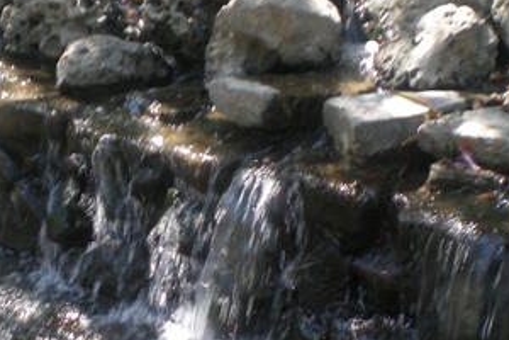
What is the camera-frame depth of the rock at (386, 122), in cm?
345.0
